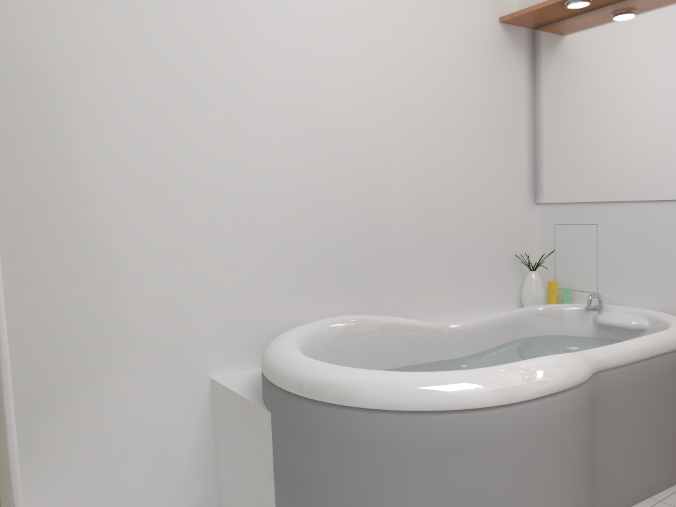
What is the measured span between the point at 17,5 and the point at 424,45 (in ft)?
5.22

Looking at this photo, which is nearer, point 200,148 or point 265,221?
point 200,148

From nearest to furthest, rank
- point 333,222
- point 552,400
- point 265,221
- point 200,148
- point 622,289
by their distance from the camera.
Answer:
point 552,400 < point 200,148 < point 265,221 < point 333,222 < point 622,289

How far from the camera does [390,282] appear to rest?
2526 mm

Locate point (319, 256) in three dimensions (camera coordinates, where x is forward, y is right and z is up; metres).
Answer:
(2.31, -0.07, -0.01)

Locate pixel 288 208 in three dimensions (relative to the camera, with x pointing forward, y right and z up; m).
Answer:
(2.22, -0.19, 0.17)

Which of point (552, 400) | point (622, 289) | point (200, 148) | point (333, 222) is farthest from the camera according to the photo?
point (622, 289)

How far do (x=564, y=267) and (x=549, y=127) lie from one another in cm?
71

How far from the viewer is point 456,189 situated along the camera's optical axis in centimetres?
273

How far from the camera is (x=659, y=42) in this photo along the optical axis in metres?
2.48

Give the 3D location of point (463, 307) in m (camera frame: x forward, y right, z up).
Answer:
(2.79, 0.60, -0.26)

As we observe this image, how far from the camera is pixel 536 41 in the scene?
2.98 m

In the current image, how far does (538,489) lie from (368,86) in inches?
64.0

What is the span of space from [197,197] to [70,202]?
0.40m

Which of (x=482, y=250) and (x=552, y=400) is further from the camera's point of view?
(x=482, y=250)

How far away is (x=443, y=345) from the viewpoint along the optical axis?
2374mm

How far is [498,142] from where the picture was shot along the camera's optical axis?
2.87 meters

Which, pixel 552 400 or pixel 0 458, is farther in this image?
pixel 552 400

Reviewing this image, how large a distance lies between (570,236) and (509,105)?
714mm

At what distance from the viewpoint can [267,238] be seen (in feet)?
7.15

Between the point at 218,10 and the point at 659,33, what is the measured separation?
183cm

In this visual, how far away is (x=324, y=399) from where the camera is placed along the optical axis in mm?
1498

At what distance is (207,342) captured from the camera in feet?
6.78
